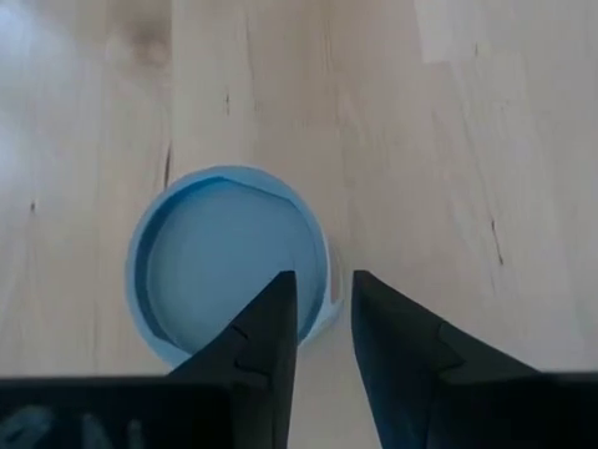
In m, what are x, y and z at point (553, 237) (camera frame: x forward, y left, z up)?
(0.179, -0.112, -0.006)

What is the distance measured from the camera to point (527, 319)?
0.175 meters

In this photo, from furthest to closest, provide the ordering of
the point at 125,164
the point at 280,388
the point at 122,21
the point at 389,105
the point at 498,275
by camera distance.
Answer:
1. the point at 122,21
2. the point at 125,164
3. the point at 389,105
4. the point at 498,275
5. the point at 280,388

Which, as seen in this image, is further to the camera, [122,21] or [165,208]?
[122,21]

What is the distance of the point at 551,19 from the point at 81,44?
26.9 cm

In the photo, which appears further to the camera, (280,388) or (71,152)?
(71,152)

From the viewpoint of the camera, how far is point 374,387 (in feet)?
0.311

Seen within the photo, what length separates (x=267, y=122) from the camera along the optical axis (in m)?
0.217

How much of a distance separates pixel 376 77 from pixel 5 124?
0.769 feet

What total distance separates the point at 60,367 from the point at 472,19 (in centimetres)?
28.4

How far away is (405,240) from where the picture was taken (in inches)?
7.53

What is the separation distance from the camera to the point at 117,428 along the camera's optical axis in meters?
0.034

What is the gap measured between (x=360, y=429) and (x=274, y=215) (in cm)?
11.2

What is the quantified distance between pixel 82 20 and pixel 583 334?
328mm

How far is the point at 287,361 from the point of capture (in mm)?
72

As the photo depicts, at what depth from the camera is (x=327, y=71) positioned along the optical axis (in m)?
0.216

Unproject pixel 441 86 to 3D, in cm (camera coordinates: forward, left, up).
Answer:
(20.2, -7.1, 6.9)

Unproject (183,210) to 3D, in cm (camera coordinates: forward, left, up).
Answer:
(13.6, 3.9, 0.5)

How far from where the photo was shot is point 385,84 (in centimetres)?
20.8

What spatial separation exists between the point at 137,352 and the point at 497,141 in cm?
20.7

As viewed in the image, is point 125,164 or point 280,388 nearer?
point 280,388

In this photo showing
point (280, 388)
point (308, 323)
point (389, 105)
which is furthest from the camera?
point (389, 105)

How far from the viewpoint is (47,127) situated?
9.69 inches
